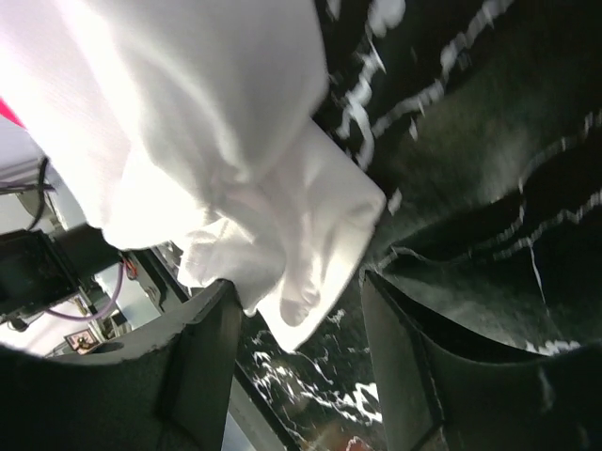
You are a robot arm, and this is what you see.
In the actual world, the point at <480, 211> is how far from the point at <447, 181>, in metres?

0.013m.

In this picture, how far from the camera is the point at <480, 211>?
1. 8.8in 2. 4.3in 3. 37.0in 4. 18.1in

2.

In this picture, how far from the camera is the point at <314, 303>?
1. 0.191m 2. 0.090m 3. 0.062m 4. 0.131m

1.

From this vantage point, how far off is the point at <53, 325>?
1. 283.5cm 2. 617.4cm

1.

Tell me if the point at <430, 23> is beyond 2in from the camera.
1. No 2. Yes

2.

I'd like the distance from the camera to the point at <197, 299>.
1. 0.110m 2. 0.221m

1.

